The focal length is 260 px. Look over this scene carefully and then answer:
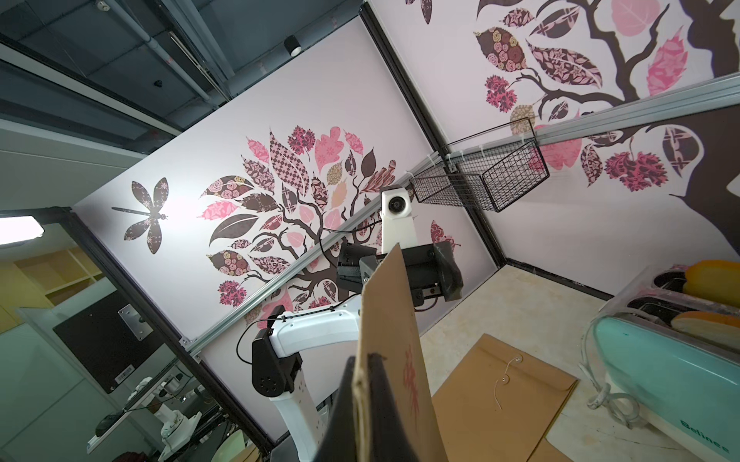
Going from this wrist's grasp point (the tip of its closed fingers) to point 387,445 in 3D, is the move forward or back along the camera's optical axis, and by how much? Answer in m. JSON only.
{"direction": "back", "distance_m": 0.037}

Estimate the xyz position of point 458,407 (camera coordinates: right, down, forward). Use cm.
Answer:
(23.3, 41.4, 62.0)

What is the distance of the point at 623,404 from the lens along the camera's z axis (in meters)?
0.410

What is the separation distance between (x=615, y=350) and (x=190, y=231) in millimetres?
1001

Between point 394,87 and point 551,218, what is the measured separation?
1.961 ft

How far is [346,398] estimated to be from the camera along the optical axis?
7.2 cm

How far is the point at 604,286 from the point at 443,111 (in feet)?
2.036

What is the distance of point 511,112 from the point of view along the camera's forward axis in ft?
1.989

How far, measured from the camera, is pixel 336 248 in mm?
882

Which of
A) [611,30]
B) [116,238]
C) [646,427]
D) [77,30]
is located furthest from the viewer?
[77,30]

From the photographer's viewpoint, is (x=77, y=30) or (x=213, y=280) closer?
(x=213, y=280)

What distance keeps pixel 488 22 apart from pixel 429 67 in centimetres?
23.5

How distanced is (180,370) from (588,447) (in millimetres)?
1194

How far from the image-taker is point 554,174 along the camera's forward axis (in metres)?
0.608

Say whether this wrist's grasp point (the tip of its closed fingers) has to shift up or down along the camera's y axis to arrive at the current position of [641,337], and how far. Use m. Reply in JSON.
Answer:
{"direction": "down", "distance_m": 0.096}

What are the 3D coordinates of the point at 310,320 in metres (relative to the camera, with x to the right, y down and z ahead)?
(-0.088, 0.158, 0.444)

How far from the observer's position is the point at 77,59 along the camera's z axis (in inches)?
95.42

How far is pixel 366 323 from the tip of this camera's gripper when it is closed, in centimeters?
1.5

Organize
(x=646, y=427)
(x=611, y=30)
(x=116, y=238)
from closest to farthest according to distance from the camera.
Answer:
1. (x=611, y=30)
2. (x=646, y=427)
3. (x=116, y=238)

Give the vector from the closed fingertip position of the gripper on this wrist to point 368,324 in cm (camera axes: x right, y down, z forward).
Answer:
(0.2, -1.4, 0.3)

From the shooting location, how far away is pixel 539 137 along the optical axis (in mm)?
545

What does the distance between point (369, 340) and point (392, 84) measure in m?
0.909

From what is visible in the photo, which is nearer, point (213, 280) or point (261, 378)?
point (261, 378)

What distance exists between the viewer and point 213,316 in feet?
2.702

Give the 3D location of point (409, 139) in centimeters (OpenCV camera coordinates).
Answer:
(16.9, -26.7, 89.7)

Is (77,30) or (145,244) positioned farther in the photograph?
(77,30)

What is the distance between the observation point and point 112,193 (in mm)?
735
